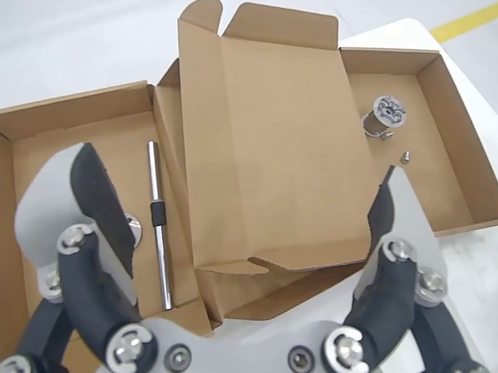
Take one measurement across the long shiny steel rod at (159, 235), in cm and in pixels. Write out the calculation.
Actual size ≈ 23.2 cm
Endpoints: (152, 141), (165, 310)
Size in the image = √((165 - 152)² + (310 - 141)²) = 169 px
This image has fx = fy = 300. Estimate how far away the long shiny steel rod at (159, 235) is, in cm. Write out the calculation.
Depth = focal length × actual size / size in the image = 300 × 23.2 / 169 = 41.2 cm
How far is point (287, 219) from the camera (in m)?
0.356
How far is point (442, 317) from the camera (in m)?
0.077
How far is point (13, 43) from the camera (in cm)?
109.2
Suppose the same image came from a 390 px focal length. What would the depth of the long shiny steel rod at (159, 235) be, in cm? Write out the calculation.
Depth = focal length × actual size / size in the image = 390 × 23.2 / 169 = 53.5 cm
